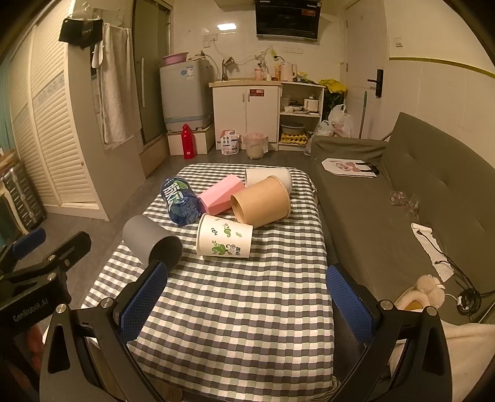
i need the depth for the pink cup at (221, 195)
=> 380 mm.
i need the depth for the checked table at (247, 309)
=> 235 mm.
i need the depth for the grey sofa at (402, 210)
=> 711 mm.
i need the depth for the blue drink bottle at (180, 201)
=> 339 mm.
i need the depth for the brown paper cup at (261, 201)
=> 329 mm.
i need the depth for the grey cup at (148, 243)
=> 249 mm.
